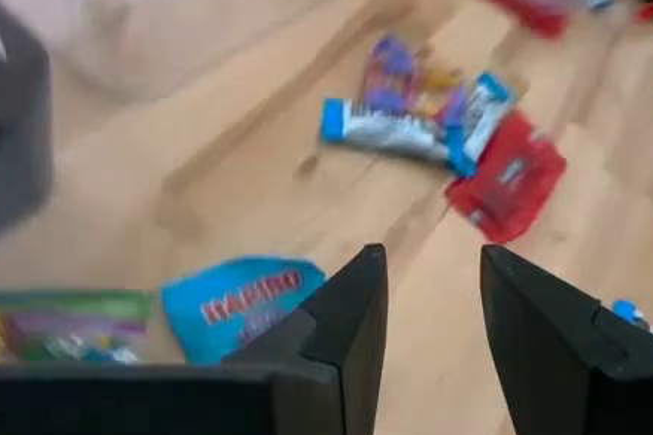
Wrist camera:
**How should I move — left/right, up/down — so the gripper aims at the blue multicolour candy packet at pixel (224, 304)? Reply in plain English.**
Move 9.0 centimetres to the left and 7.8 centimetres down to align with the blue multicolour candy packet at pixel (224, 304).

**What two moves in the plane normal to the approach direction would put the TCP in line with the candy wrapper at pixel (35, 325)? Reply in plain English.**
Go 15.8 centimetres to the left and 6.8 centimetres down.

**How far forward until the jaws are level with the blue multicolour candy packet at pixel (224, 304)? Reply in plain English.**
Still 9.7 centimetres.

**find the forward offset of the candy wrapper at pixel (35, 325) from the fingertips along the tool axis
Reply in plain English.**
6.8 centimetres ahead.

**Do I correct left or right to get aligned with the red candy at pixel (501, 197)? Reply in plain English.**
Right, that's it.

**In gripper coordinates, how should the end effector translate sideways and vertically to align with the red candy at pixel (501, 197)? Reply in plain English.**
In the gripper frame, pointing the fingers straight at the red candy at pixel (501, 197) calls for a shift of 6.3 centimetres to the right and 6.7 centimetres down.

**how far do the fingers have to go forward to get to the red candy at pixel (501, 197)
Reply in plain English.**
Roughly 20.8 centimetres.

